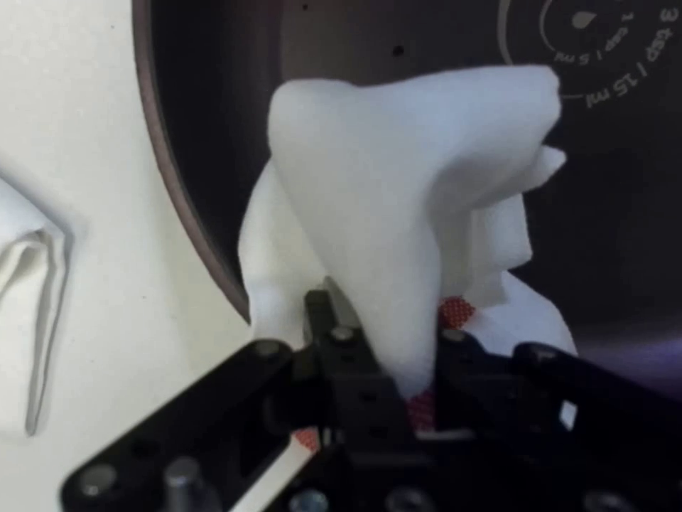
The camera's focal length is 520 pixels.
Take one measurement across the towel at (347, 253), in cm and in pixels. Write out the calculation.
Real size: about 9.0 cm
Edge pixels: (240, 261), (529, 241)
Size in the image = sqrt((529 - 240)^2 + (261 - 241)^2) = 290 px
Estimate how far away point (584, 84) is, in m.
0.20
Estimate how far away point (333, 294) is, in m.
0.16
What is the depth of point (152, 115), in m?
0.18
